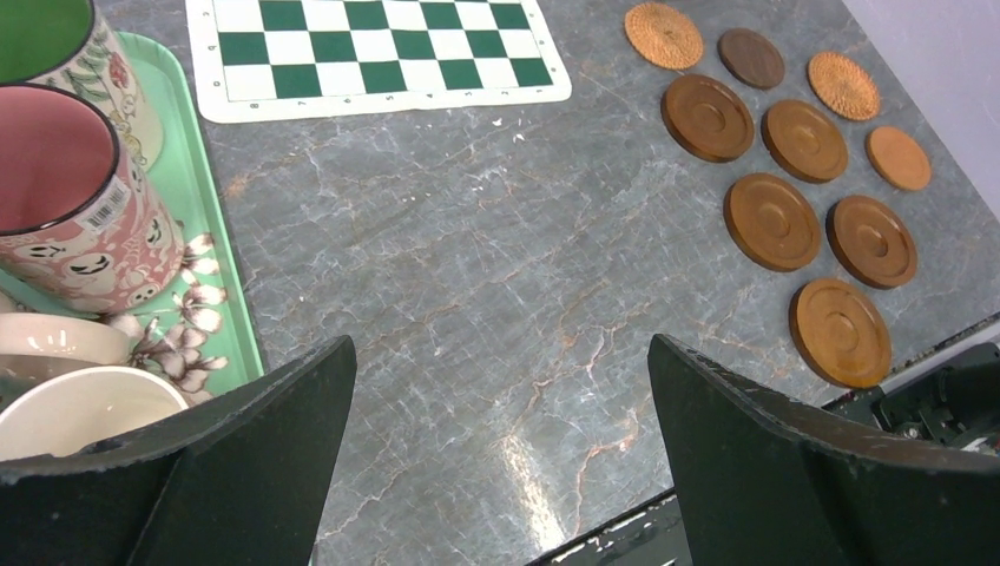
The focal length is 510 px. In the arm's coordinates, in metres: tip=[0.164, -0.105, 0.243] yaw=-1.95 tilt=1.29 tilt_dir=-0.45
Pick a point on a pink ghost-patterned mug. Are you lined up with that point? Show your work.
Pink ghost-patterned mug: pixel (92, 241)
Going straight down, the gripper lands at: (418, 439)
Offset right in the picture ≈ -0.180 m
Offset up in the picture ≈ 0.080 m
Picture right, in the arm's axes = (cos(yaw), sin(yaw)) = (cos(-1.95), sin(-1.95)) = (-0.370, -0.929)
Picture up, in the arm's axes = (-sin(yaw), cos(yaw)) = (0.929, -0.370)
Move = offset right · picture right + offset up · picture up = -0.180 · (-0.370, -0.929) + 0.080 · (0.929, -0.370) = (0.141, 0.138) m
New position = tip + move = (0.164, -0.105) + (0.141, 0.138) = (0.305, 0.033) m
Length of the move = √(0.141² + 0.138²) = 0.197 m
Lined up (within 0.02 m)? 0.197 ≥ 0.02, so no
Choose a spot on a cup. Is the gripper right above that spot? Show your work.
Cup: pixel (78, 64)
Going straight down, the gripper lands at: (418, 439)
Offset right in the picture ≈ -0.209 m
Offset up in the picture ≈ 0.179 m
Picture right, in the arm's axes = (cos(yaw), sin(yaw)) = (cos(-1.95), sin(-1.95)) = (-0.370, -0.929)
Picture up, in the arm's axes = (-sin(yaw), cos(yaw)) = (0.929, -0.370)
Move = offset right · picture right + offset up · picture up = -0.209 · (-0.370, -0.929) + 0.179 · (0.929, -0.370) = (0.244, 0.128) m
New position = tip + move = (0.164, -0.105) + (0.244, 0.128) = (0.408, 0.023) m
Length of the move = √(0.244² + 0.128²) = 0.276 m
Lined up (within 0.02 m)? 0.276 ≥ 0.02, so no
